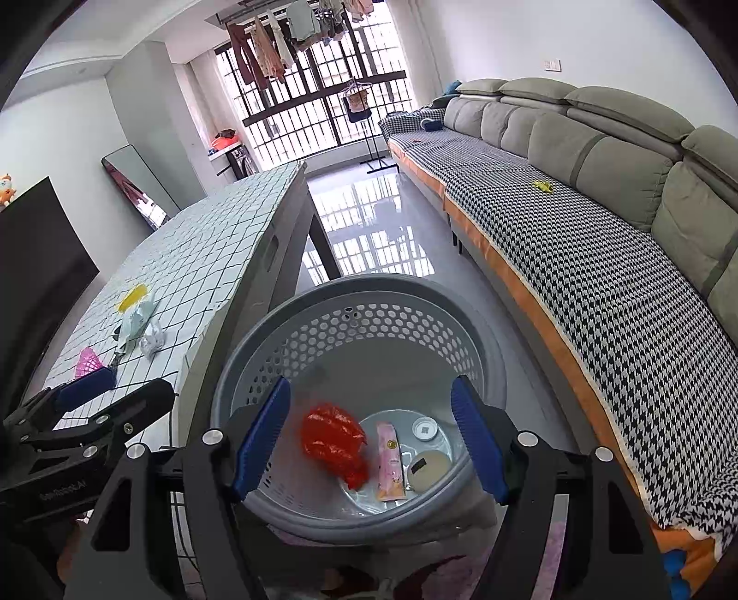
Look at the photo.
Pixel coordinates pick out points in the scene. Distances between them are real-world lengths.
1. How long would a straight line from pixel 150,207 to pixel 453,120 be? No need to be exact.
2.7 m
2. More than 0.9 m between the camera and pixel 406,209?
yes
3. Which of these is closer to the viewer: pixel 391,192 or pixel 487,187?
pixel 487,187
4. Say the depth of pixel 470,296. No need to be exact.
1.2 m
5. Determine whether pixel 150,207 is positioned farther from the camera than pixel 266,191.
yes
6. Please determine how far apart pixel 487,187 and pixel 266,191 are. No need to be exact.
0.8 m
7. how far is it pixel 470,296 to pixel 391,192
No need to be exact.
1.6 m
